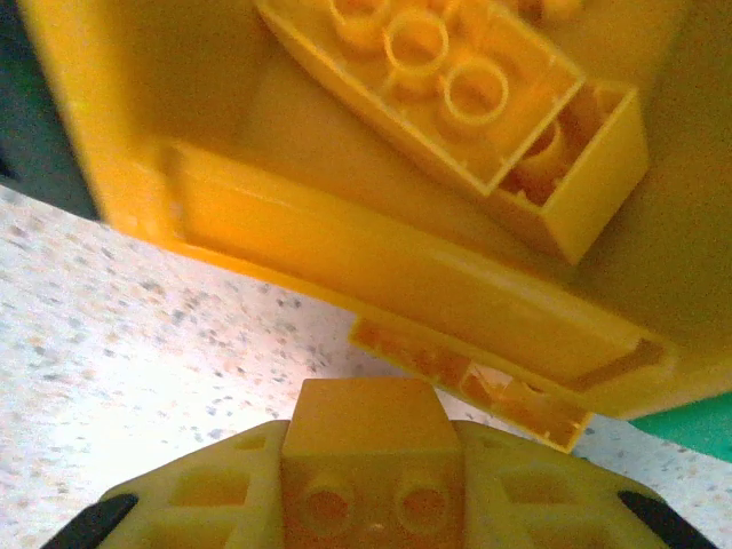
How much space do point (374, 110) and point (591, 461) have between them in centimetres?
12.1

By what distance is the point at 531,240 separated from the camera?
11.4 cm

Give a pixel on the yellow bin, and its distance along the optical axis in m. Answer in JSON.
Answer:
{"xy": [378, 257], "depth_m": 0.080}

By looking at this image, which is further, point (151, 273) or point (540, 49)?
point (151, 273)

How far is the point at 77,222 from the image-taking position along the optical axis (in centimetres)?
12.1

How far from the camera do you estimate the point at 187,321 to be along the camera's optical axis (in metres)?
0.125

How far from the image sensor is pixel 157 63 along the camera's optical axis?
6.7 cm

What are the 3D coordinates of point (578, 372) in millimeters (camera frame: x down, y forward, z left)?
(19, 90, -43)

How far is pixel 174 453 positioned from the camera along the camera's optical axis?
130 millimetres

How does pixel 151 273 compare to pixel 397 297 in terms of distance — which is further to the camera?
pixel 151 273

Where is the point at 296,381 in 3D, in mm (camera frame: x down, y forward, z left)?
(29, 129, 20)

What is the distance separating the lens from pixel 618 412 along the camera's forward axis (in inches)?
3.66

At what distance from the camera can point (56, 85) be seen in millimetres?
63

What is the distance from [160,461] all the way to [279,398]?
4.0 centimetres

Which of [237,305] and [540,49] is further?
[237,305]

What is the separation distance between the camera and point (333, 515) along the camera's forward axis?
72 mm

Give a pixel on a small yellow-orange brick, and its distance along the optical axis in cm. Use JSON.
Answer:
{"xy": [363, 428], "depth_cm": 8.0}

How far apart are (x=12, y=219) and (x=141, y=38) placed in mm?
88

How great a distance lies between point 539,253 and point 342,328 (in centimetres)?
5.7
